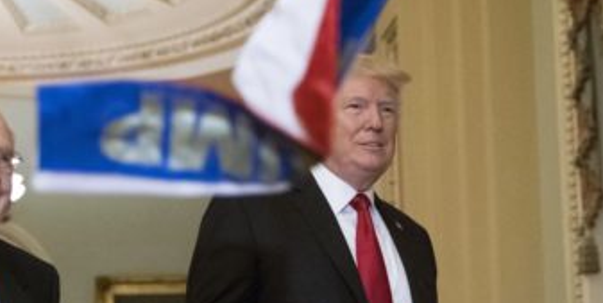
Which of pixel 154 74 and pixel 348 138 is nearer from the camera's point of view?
pixel 348 138

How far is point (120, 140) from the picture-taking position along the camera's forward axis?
1588 mm

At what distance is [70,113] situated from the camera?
157 centimetres

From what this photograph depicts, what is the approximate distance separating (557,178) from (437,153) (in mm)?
851

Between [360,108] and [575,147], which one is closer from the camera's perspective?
[360,108]

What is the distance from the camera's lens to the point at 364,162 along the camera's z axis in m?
3.17

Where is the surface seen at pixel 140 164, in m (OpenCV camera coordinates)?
(-0.17, 0.01, 1.59)

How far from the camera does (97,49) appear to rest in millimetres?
14522

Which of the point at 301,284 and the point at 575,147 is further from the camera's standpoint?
the point at 575,147

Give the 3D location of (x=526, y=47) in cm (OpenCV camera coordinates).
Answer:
(97, -45, 682)

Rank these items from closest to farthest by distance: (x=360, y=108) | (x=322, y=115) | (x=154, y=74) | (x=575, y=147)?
(x=322, y=115)
(x=360, y=108)
(x=575, y=147)
(x=154, y=74)

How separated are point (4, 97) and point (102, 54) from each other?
1.37 metres

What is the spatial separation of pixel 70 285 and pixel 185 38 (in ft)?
9.76

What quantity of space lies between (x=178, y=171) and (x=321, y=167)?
1734 mm

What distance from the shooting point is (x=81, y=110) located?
1578mm

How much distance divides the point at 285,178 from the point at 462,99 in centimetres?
538

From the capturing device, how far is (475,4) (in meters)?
6.99

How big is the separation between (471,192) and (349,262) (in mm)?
3728

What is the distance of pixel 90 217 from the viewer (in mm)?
15582

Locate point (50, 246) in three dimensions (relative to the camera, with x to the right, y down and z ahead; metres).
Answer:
(-2.51, 0.95, 15.47)

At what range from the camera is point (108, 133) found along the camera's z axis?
1583 millimetres

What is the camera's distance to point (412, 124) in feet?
24.4

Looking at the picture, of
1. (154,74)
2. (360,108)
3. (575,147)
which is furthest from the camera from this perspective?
(154,74)
